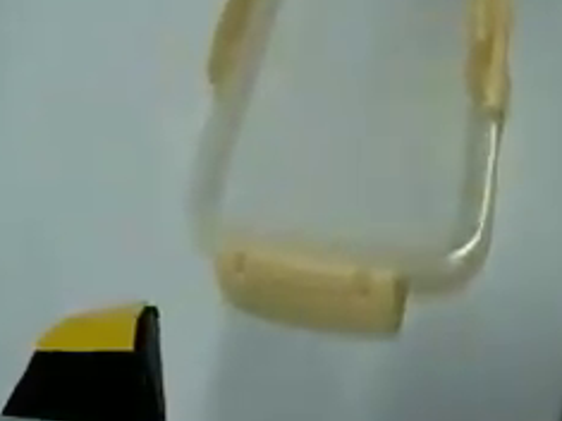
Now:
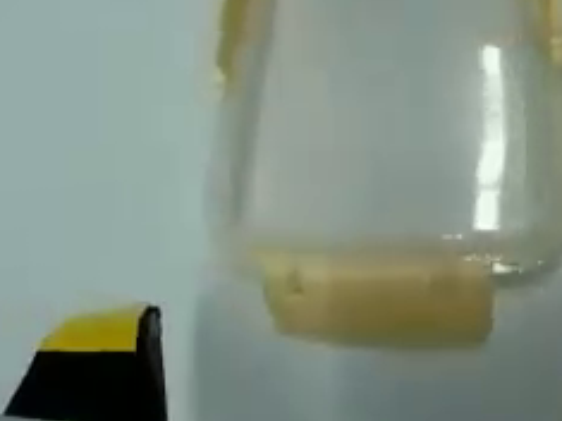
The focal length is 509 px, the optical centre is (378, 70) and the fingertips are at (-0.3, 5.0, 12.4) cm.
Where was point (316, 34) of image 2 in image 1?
[304, 61]
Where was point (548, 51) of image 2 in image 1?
[482, 95]
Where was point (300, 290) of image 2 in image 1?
[242, 269]
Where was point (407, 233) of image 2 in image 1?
[343, 235]
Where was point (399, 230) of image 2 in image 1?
[335, 231]
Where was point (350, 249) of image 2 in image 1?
[292, 242]
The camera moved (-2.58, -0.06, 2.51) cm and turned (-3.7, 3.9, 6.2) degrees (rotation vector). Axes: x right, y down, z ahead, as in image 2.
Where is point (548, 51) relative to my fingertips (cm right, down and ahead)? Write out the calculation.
Match in image 1: (482, 95)
Lens distortion: small
Corrected for the turn = (482, 95) rotated by (3.7, -3.9, -6.2) degrees = (447, 53)
Parallax in x = 447 − 548 = -101 px
Pixels from centre = 447 − 378 = 69 px
Depth = (focal length × move right − pixels from centre × move ahead) ÷ parallax = (509 × (-2.58) − 69 × 2.51) ÷ (-101) = (-1313.22 − 173.19) ÷ (-101) = -1486.41 ÷ (-101) = 14.7 cm
Right of the camera ≈ 5.1 cm
Down from the camera ≈ -0.6 cm
From the fingertips = (right, down, depth) − fingertips = (5.1, -0.6, 14.7) − (-0.3, 5.0, 12.4) = (5.4, -5.6, 2.3) cm
If I closed now, would that point be between the fingertips? no
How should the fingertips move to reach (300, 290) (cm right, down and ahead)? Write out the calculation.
Match in image 1: (242, 269)
Lens distortion: noticeable, but triangulation still works here
Corrected for the turn = (242, 269) rotated by (3.7, -3.9, -6.2) degrees = (229, 251)
Parallax in x = 229 − 300 = -71 px
Pixels from centre = 229 − 378 = -149 px
Depth = (focal length × move right − pixels from centre × move ahead) ÷ parallax = (509 × (-2.58) − (-149) × 2.51) ÷ (-71) = (-1313.22 − (-373.99)) ÷ (-71) = -939.23 ÷ (-71) = 13.2 cm
Right of the camera ≈ -2.2 cm
Down from the camera ≈ 6.2 cm
From the fingertips = (right, down, depth) − fingertips = (-2.2, 6.2, 13.2) − (-0.3, 5.0, 12.4) = (-1.9, 1.2, 0.8) cm
If I closed now, would that point be between the fingertips? maybe
